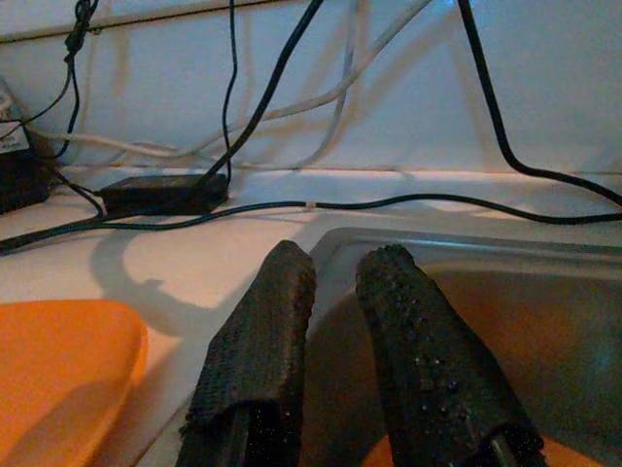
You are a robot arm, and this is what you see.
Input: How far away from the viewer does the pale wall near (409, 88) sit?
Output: Approx. 33.0 cm.
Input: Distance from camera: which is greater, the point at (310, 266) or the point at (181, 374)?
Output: The point at (181, 374).
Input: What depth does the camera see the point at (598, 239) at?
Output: Approx. 29.1 cm.
